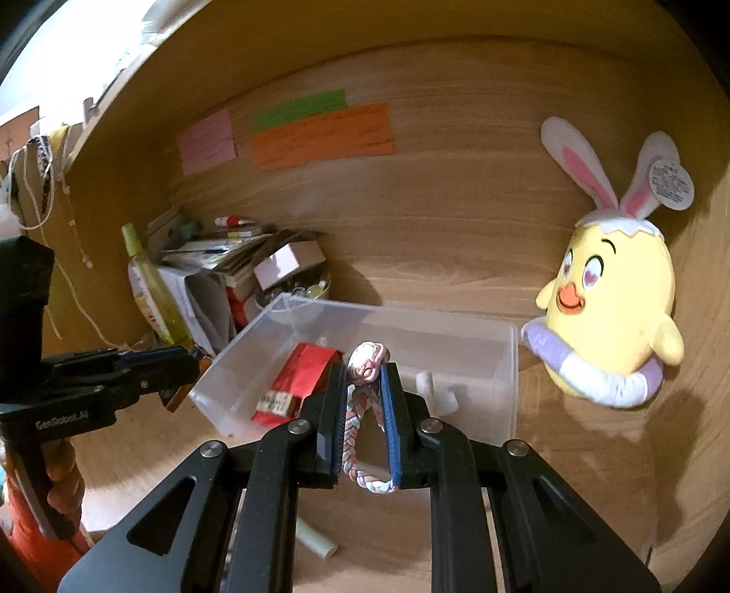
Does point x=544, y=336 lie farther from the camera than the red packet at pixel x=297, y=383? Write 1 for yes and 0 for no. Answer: 0
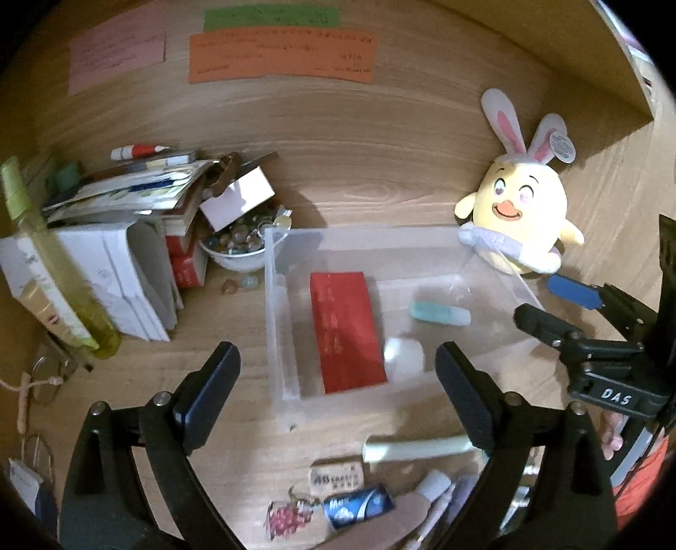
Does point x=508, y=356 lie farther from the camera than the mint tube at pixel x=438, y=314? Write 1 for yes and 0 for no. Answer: 0
